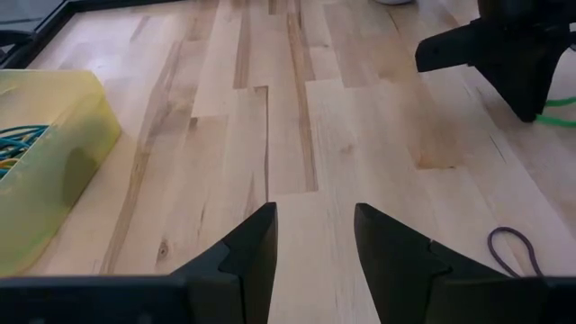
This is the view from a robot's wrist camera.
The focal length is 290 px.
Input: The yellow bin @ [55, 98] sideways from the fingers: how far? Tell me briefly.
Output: Just about 258 mm to the left.
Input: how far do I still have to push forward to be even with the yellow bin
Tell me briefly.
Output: The yellow bin is 211 mm ahead.
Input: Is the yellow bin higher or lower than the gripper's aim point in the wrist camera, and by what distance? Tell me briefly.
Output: The yellow bin is 17 mm up.
